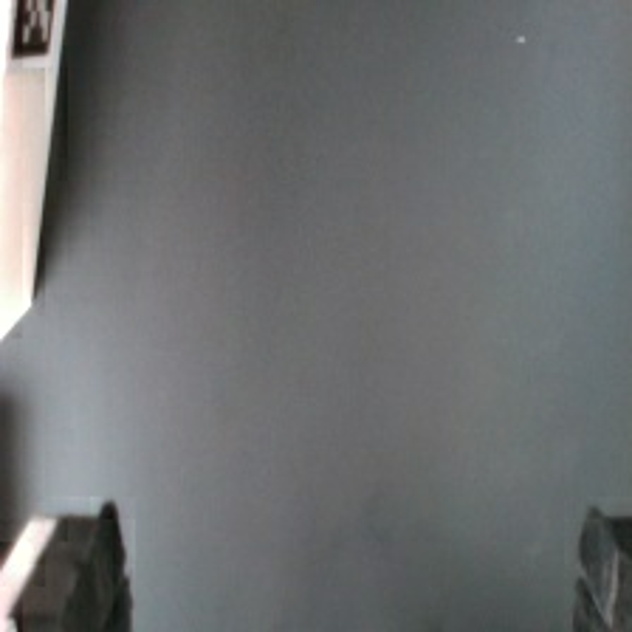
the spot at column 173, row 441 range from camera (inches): 7
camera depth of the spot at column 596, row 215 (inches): 7
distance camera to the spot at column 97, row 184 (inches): 6
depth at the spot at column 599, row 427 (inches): 7
